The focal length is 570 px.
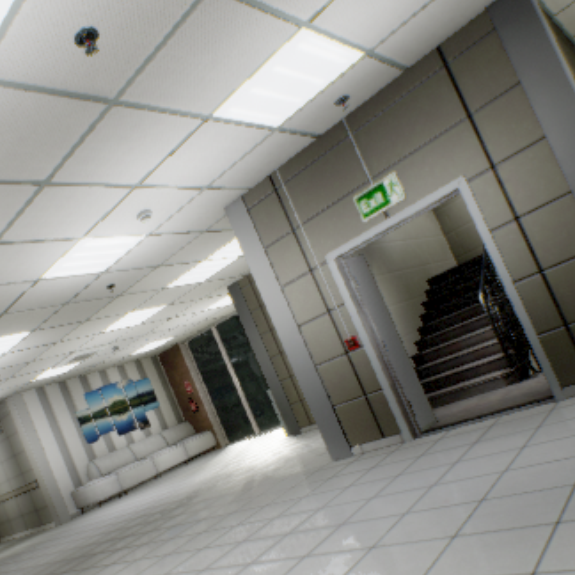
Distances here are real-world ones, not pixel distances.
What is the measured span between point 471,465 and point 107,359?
1100cm

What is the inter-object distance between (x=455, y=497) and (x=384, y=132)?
3646 mm

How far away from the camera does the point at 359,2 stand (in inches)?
173

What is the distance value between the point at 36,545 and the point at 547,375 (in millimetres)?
9281

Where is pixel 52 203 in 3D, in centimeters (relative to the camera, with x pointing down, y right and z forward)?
(-71, -205, 485)

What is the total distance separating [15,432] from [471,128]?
1181 cm

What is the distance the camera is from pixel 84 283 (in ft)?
23.8

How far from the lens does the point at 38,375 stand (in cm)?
1163

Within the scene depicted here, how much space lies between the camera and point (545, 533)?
2652mm

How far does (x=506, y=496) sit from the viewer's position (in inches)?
131

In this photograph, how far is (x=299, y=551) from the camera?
144 inches

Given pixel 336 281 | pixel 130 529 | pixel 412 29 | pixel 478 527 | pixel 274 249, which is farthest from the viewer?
pixel 130 529

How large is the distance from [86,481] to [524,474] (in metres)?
11.9

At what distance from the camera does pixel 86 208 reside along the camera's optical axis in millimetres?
5257

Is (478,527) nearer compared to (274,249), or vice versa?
(478,527)

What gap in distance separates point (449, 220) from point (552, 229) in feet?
22.3

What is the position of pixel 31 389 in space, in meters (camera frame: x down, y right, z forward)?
(2.48, -6.28, 12.90)

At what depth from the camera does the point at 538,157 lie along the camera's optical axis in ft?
17.5

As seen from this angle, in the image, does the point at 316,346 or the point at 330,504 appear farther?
the point at 316,346

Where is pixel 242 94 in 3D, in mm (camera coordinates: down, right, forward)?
(-1465, -398, 4761)

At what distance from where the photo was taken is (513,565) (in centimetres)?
243

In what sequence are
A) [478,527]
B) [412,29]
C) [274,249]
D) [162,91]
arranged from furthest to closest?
1. [274,249]
2. [412,29]
3. [162,91]
4. [478,527]

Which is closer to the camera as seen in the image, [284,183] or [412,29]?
[412,29]
